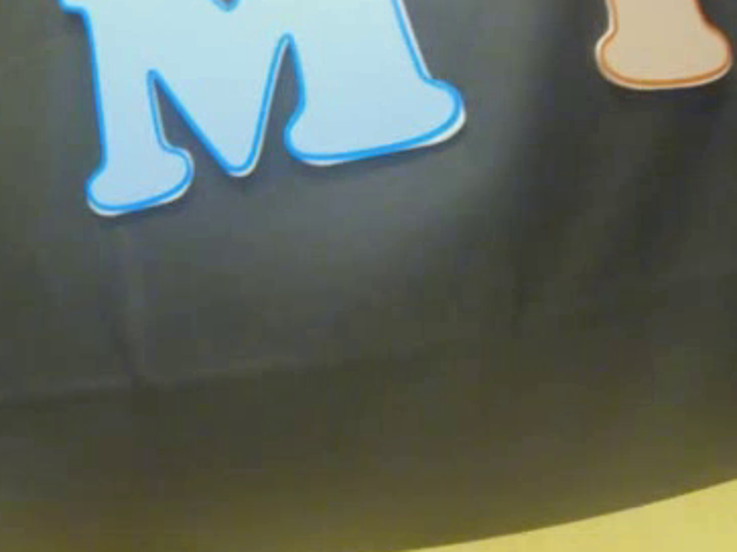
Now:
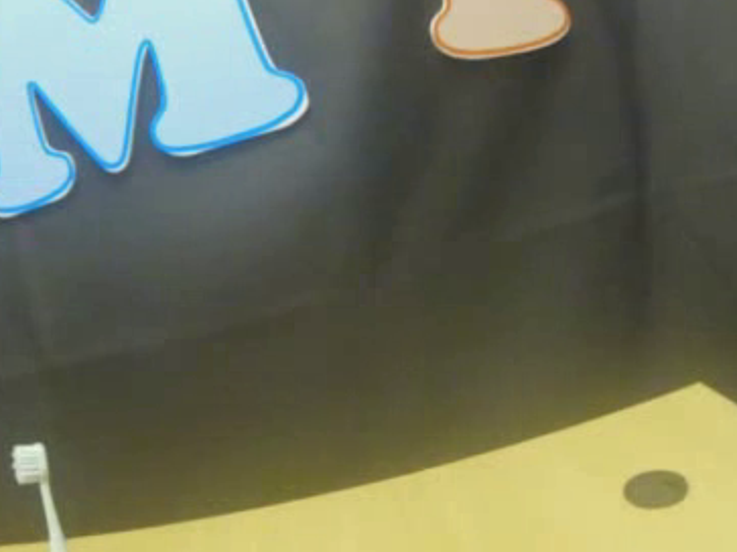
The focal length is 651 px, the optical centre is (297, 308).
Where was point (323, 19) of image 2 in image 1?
[481, 30]
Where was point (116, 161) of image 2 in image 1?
[242, 164]
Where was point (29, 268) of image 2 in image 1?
[129, 273]
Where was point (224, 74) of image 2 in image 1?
[373, 78]
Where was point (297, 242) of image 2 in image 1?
[437, 271]
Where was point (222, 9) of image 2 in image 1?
[374, 8]
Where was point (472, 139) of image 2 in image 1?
[630, 174]
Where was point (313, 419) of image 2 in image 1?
[429, 465]
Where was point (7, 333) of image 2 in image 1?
[98, 341]
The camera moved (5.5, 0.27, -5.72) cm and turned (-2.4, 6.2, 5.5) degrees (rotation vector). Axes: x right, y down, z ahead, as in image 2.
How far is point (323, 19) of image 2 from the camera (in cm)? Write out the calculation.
Match in image 1: (481, 30)
Lens distortion: too large to triangulate
Depth by eye ≈ 58.0 cm
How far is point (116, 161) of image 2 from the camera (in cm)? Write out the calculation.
Match in image 1: (242, 164)
Lens distortion: too large to triangulate
Depth by eye ≈ 62.3 cm
